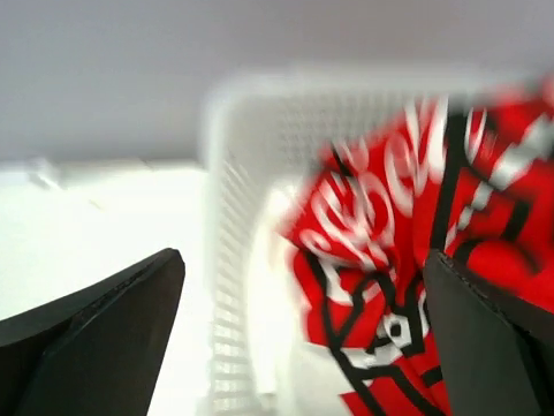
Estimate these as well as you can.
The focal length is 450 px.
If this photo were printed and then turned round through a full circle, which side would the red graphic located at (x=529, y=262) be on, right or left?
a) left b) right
b) right

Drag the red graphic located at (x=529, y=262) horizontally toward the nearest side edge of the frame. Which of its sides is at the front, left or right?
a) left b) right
b) right

